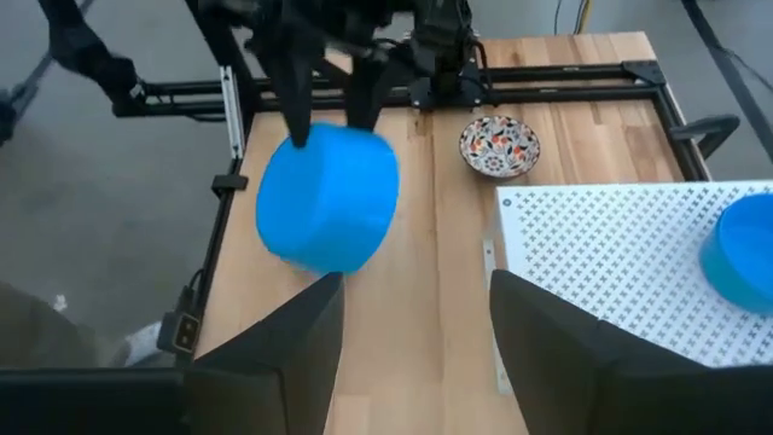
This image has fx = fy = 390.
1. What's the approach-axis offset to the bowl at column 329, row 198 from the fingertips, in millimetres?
129 millimetres or so.
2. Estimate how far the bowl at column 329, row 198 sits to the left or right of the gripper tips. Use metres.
Looks like 0.04 metres to the left.
